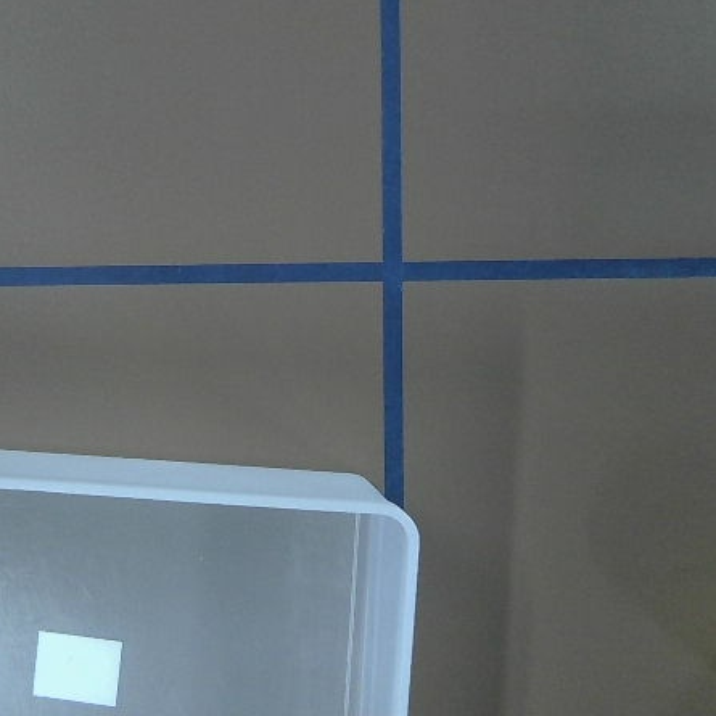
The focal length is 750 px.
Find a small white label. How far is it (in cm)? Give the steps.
Pixel: (76, 665)
Endpoints: (36, 663), (119, 674)
Span in the image = sqrt((119 - 36)**2 + (674 - 663)**2) = 84 px
Physical span ~ 4.5 cm
Depth = focal length * physical span / span in the image = 750 * 4.5 / 84 = 40.2 cm
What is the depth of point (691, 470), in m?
0.38
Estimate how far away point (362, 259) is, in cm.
38.7
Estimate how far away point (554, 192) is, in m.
0.38
